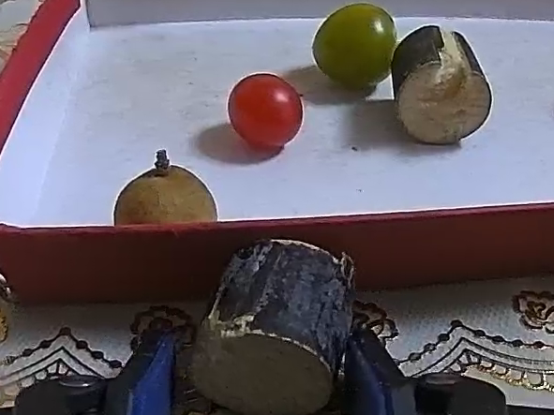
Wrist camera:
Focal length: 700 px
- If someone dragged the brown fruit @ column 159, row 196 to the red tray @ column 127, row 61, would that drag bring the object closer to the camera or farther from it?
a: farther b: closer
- a
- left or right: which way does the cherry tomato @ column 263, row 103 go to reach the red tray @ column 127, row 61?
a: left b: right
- a
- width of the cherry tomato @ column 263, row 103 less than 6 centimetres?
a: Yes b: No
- a
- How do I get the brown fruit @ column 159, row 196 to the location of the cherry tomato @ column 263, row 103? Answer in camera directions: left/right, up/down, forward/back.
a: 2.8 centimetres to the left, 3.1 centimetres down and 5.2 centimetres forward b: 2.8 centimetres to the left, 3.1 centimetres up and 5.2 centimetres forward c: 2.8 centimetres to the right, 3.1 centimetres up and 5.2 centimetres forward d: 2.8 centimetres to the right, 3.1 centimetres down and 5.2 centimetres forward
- c
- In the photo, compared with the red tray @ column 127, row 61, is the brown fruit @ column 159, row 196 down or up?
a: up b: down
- b
